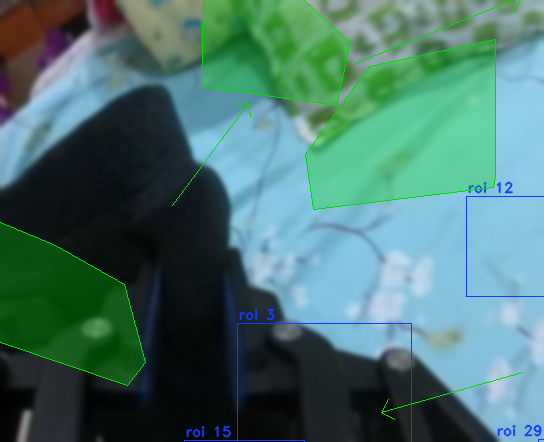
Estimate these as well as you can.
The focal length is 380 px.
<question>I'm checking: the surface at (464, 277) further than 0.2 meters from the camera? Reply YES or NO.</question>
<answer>YES.</answer>
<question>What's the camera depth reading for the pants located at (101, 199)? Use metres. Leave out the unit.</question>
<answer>0.104</answer>
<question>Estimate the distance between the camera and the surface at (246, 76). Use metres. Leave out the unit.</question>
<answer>0.414</answer>
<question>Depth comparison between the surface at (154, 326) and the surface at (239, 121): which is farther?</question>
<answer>surface at (239, 121)</answer>
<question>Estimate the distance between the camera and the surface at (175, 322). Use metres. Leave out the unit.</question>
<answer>0.121</answer>
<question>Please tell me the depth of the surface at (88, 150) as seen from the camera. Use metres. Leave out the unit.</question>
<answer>0.099</answer>
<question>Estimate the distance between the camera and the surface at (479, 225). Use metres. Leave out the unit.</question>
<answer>0.257</answer>
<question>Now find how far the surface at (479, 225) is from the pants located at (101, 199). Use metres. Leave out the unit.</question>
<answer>0.261</answer>
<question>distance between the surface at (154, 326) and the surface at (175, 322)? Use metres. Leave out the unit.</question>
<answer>0.031</answer>
